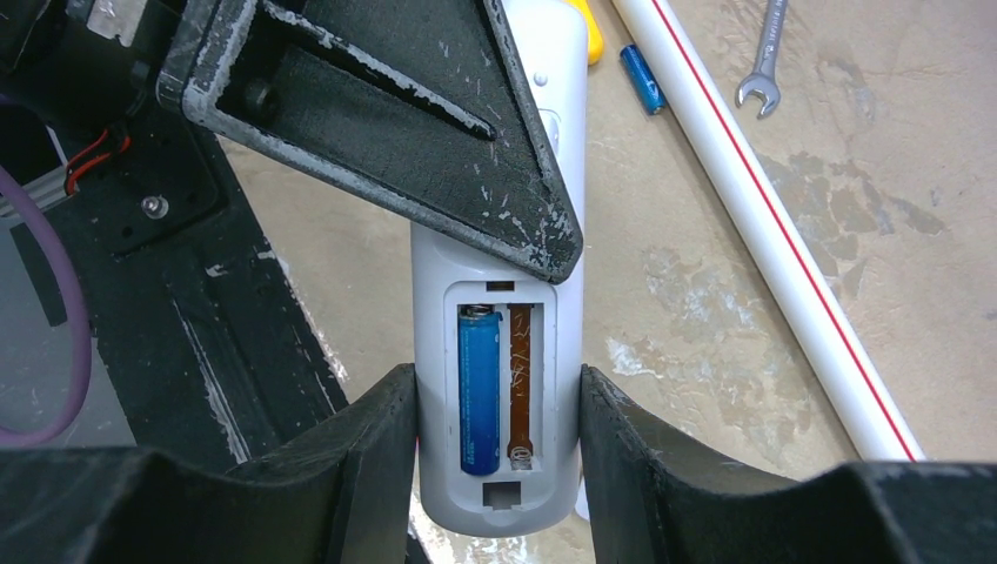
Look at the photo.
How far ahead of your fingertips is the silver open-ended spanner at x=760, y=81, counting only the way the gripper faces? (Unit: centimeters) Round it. It's 21 cm.
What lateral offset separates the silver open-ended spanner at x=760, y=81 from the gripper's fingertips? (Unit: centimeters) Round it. For the silver open-ended spanner at x=760, y=81: 15 cm to the right.
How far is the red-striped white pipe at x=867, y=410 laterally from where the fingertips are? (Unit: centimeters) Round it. Best guess: 18 cm to the right.
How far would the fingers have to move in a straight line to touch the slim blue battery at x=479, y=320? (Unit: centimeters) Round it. Distance is 3 cm.
